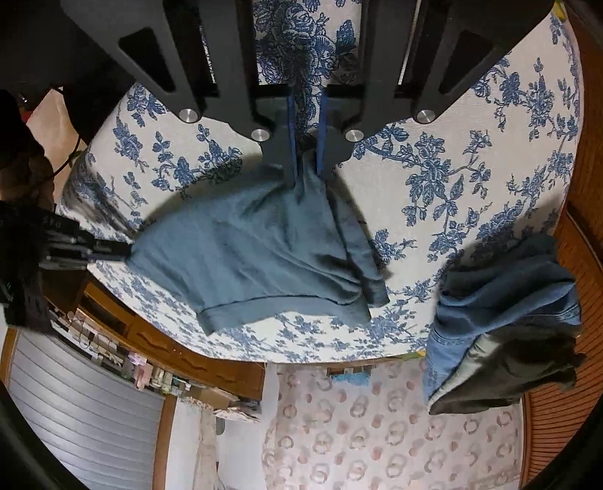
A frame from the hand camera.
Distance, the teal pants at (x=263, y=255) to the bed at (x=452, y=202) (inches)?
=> 5.8
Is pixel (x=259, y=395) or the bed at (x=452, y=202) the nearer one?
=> bed at (x=452, y=202)
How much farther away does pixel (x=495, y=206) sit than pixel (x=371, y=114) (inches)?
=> 3.0
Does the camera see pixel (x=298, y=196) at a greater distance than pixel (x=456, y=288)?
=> No
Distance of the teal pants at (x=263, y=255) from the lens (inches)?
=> 7.0
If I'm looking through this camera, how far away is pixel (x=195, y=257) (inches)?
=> 7.7
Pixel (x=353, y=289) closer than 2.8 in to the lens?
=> No
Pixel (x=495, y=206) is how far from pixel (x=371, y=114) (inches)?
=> 6.0
